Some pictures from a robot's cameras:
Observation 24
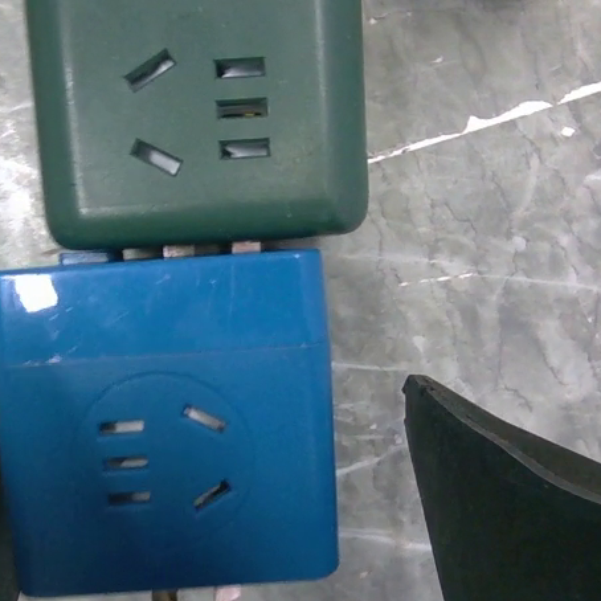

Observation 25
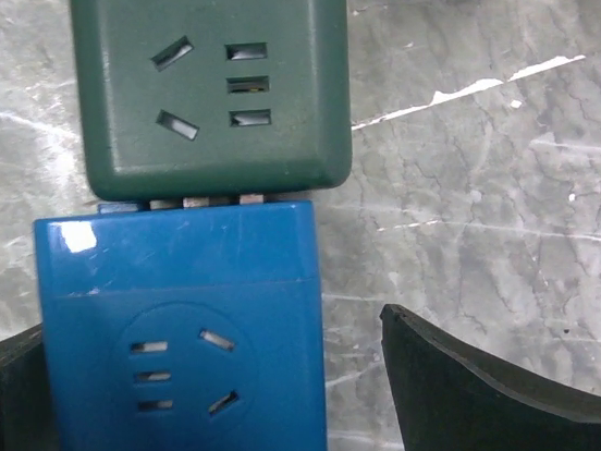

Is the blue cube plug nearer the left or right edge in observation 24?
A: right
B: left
B
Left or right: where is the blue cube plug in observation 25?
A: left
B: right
A
